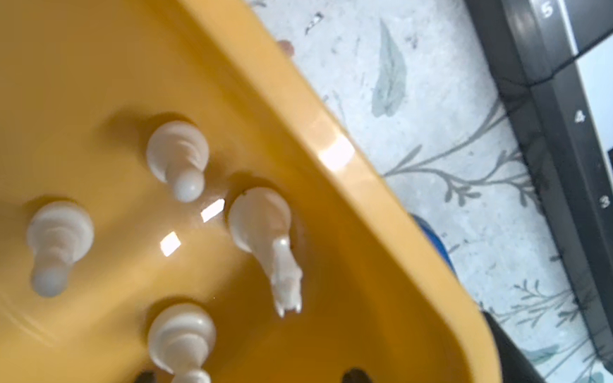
Estimate the distance that separates the spot at (433,274) and the spot at (540,305). (in cm) A rough figure will do. Reply in plain English.
Answer:
Roughly 14 centimetres.
What's the z-distance of the spot at (463,362) from the camera? (in cm) A rough figure will do. Reply in plain English.
Answer:
The camera is 9 centimetres from the spot at (463,362).
Determine whether the spot at (482,55) is located at a distance greater than 11 centimetres from the camera.
Answer:
yes
how far apart the spot at (511,324) and the spot at (348,160)
(in cm) A rough figure will do. Reply in plain English.
Answer:
It comes to 16 centimetres.
Work out how far the spot at (433,274) is from the camera's viewpoint. (in cm) A rough figure will do. Reply in plain English.
Answer:
I'd estimate 8 centimetres.
Would the spot at (511,324) be more than 30 centimetres from the camera in this shot?
Answer:
no
From the camera's point of view, is the spot at (348,160) more than 10 centimetres away?
Answer:
no
